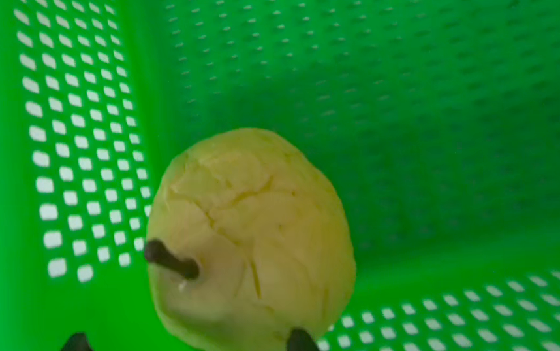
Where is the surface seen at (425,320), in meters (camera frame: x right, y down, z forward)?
(0.047, 0.045, 0.177)

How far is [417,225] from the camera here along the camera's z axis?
19.6cm

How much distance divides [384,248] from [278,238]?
0.08 meters

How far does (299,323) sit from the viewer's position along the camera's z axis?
0.405ft

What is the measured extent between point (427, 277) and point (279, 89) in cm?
8.9

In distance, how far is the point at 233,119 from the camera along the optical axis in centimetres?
19.6

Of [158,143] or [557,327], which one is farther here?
[158,143]

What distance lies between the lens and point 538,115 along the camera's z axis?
0.661 ft

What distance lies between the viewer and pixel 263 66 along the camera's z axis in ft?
0.65

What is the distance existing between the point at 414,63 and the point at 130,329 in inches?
5.94

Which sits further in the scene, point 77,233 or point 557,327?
point 557,327

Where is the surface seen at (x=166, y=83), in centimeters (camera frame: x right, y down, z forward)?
(-5.3, -4.0, 19.5)

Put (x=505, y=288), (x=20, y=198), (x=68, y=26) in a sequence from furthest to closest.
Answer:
(x=505, y=288) → (x=68, y=26) → (x=20, y=198)

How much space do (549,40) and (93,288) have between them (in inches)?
7.85

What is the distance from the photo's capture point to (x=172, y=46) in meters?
0.20

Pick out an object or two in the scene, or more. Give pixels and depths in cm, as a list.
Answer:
- pale yellow-green pear (248, 248): 11.9 cm

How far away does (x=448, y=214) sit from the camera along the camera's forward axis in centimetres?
19.8

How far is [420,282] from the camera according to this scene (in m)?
0.19
